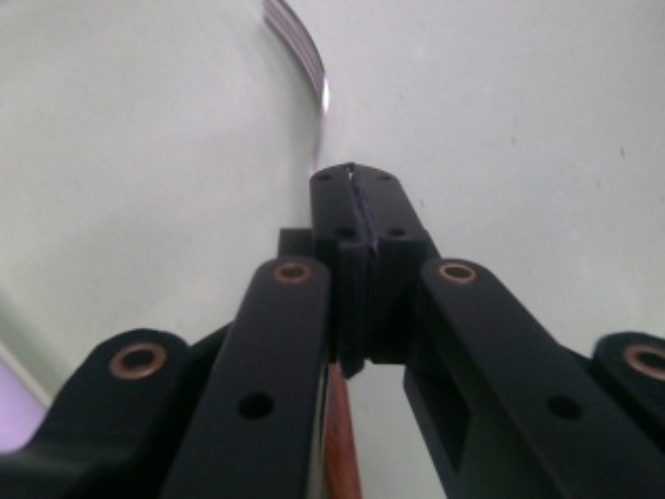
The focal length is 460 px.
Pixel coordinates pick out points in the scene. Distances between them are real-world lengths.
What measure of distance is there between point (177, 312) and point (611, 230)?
0.570ft

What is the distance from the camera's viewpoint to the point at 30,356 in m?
0.125

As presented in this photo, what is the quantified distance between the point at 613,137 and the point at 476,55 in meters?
0.071

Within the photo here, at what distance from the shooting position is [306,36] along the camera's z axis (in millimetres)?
169

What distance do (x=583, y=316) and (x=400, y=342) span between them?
12.4 cm

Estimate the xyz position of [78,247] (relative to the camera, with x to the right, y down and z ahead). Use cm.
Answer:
(-7.7, -0.1, 13.6)

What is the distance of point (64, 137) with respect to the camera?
140 millimetres

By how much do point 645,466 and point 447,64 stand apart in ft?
0.551

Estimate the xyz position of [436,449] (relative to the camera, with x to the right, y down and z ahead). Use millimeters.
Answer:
(18, 35, 79)

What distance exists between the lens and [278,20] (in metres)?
0.168

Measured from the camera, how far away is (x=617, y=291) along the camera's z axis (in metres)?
0.187

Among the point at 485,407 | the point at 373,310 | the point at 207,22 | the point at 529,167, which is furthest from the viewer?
the point at 529,167

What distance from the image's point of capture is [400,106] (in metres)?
0.175

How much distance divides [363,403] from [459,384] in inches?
3.51

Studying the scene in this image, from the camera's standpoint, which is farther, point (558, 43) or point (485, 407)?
point (558, 43)

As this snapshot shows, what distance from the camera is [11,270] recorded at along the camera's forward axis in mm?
130

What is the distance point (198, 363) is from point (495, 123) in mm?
162

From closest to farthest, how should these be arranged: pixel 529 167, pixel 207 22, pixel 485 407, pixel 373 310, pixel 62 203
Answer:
pixel 485 407 < pixel 373 310 < pixel 62 203 < pixel 207 22 < pixel 529 167

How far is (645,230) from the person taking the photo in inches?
7.74

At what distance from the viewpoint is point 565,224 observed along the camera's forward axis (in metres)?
0.186

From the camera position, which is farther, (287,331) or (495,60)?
(495,60)

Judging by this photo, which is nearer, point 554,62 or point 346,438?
point 346,438

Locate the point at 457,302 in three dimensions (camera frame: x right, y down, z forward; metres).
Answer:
(0.020, 0.009, 0.075)
